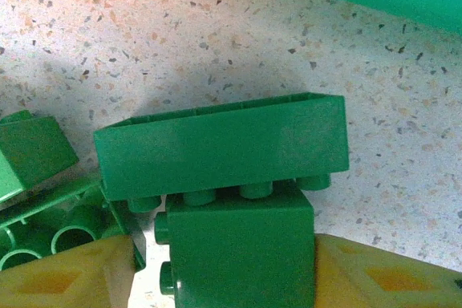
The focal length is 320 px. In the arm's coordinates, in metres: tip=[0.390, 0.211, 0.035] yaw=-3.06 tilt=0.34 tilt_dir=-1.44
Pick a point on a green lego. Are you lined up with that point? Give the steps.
Green lego: pixel (242, 251)
Going straight down, the gripper lands at: (219, 250)
Offset right in the picture: about 0.006 m
Offset up in the picture: about 0.005 m
Picture right, in the arm's axes = (cos(yaw), sin(yaw)) = (cos(-3.06), sin(-3.06)) = (-0.997, -0.082)
Picture up, in the arm's axes = (-sin(yaw), cos(yaw)) = (0.082, -0.997)
Move = offset right * picture right + offset up * picture up = 0.006 * (-0.997, -0.082) + 0.005 * (0.082, -0.997) = (-0.006, -0.005) m
New position = tip + move = (0.390, 0.211) + (-0.006, -0.005) = (0.384, 0.206) m
Length of the move = sqrt((-0.006)^2 + (-0.005)^2) = 0.008 m
Lined up (within 0.02 m)? 0.008 < 0.02, so yes
